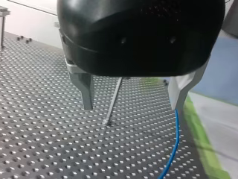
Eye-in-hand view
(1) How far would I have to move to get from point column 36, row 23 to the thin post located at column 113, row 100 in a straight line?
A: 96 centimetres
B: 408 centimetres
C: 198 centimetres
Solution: A: 96 centimetres
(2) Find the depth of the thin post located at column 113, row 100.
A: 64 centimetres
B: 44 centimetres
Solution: B: 44 centimetres
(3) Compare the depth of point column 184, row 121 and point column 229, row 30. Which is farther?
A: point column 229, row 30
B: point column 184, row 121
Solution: A: point column 229, row 30
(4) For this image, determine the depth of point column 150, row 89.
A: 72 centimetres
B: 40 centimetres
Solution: A: 72 centimetres
